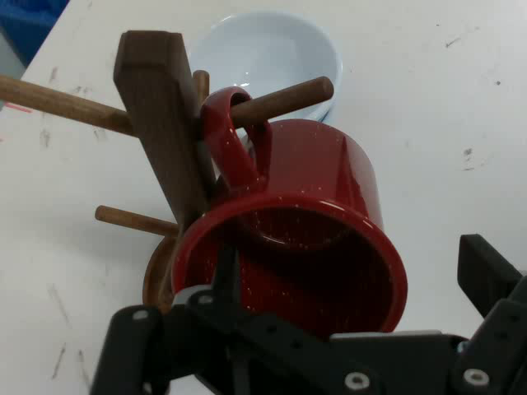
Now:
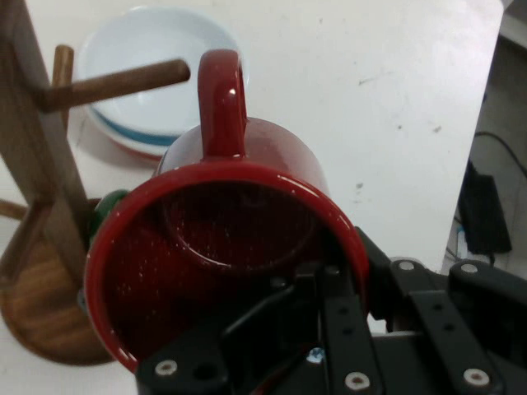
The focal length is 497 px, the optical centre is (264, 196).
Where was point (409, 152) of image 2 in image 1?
[514, 108]
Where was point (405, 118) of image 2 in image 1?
[503, 73]
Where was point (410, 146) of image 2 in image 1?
[513, 101]
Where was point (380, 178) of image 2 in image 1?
[487, 141]
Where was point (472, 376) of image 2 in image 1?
on the gripper
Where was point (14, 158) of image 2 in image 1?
[170, 185]
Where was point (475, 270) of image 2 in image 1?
out of view
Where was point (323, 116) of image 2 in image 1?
[415, 87]
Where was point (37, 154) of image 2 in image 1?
[192, 178]
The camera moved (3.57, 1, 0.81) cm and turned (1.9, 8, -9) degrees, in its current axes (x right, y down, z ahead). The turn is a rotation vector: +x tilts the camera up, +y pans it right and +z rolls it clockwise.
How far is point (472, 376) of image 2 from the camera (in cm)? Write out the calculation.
Same point in image 1: it moves with the camera, so can't triangulate
Depth by eye: about 9.3 cm
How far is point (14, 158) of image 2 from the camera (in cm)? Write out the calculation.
Same point in image 1: (170, 185)
Lens distortion: small
With the camera's turn undone = (170, 185) rotated by (-1.9, -8, 9) degrees = (98, 181)
Parallax in x = 98 - 14 = 84 px
Pixels from centre = 98 - 264 = -166 px
Depth = (focal length * move right - pixels from centre * move ahead) / parallax = (497 * 3.57 - (-166) * 0.81) / 84 = (1774.29 - (-134.46)) / 84 = 1908.75 / 84 = 22.7 cm
